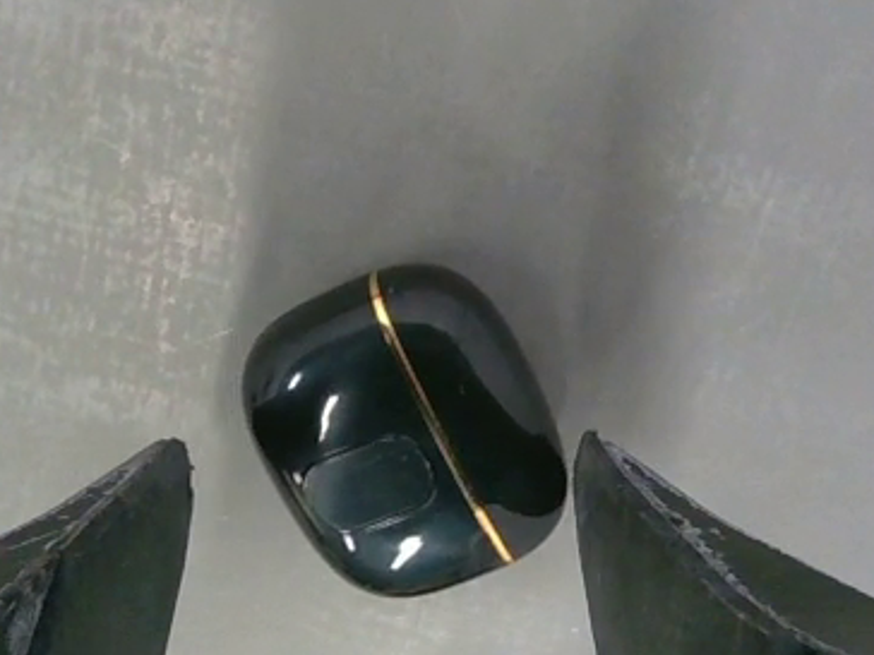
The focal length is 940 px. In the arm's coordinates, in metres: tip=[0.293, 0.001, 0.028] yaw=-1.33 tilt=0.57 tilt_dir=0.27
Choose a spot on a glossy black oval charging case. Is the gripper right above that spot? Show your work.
Glossy black oval charging case: at (402, 428)
Spot straight below the gripper: (381, 468)
Gap right in the image: about 0.003 m
Gap up in the image: about 0.012 m
Image right, in the arm's axes = (cos(yaw), sin(yaw)) = (cos(-1.33), sin(-1.33)) = (0.238, -0.971)
Image up, in the arm's axes = (-sin(yaw), cos(yaw)) = (0.971, 0.238)
Move = gap right * image right + gap up * image up = 0.003 * (0.238, -0.971) + 0.012 * (0.971, 0.238) = (0.012, 0.000) m
Goal = tip + move = (0.293, 0.001) + (0.012, 0.000) = (0.305, 0.001) m
Length of the move = sqrt(0.012^2 + 0.000^2) = 0.012 m
Lined up (within 0.02 m)? 0.012 < 0.02, so yes
